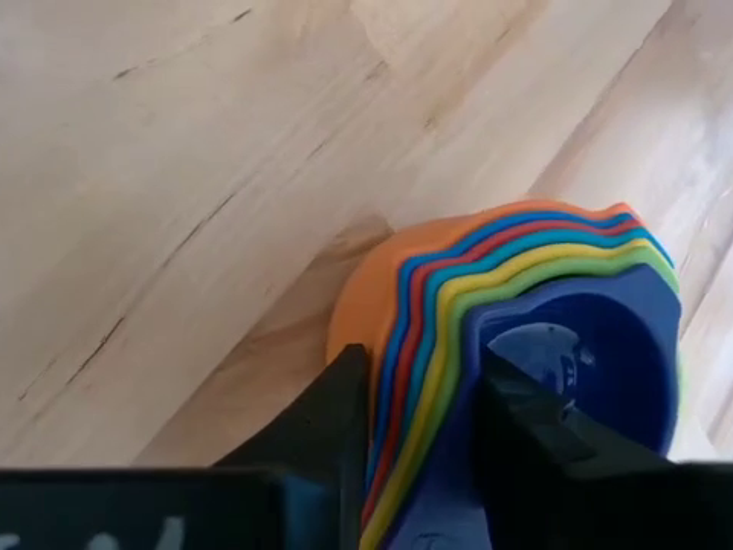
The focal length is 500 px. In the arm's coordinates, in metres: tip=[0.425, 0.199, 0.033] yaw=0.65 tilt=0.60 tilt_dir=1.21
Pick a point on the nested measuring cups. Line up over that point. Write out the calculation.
Nested measuring cups: pixel (527, 352)
Going straight down, the gripper lands at: (322, 330)
Error right in the picture ≈ 0.018 m
Error up in the picture ≈ 0.002 m
Picture right, in the arm's axes = (cos(yaw), sin(yaw)) = (cos(0.65), sin(0.65)) = (0.796, 0.605)
Picture up, in the arm's axes = (-sin(yaw), cos(yaw)) = (-0.605, 0.796)
Move = error right × picture right + error up × picture up = 0.018 × (0.796, 0.605) + 0.002 × (-0.605, 0.796) = (0.013, 0.012) m
New position = tip + move = (0.425, 0.199) + (0.013, 0.012) = (0.438, 0.211) m
Distance to move = √(0.013² + 0.012²) = 0.018 m
Lined up before moving (within 0.02 m)? 0.018 < 0.02, so yes
